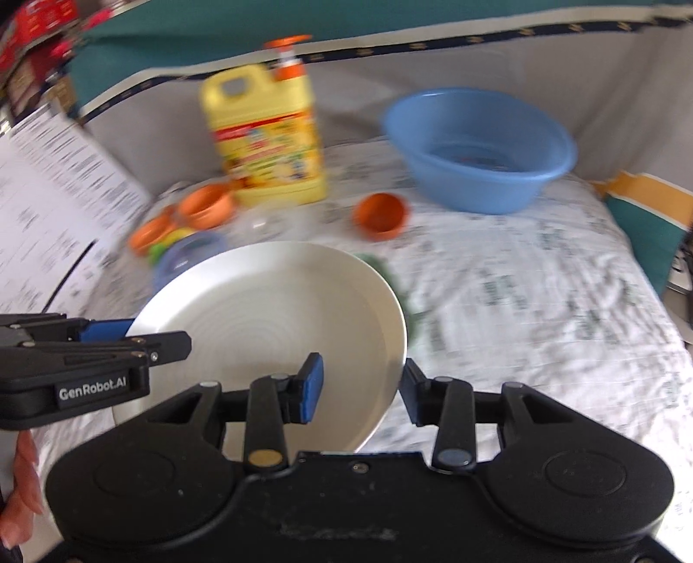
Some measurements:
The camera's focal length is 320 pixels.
which nearer pixel (358, 420) or pixel (418, 50) = pixel (358, 420)
camera-to-pixel (142, 85) distance (cm) = 45.9
pixel (291, 296) distance from viewpoint (cm) = 18.8
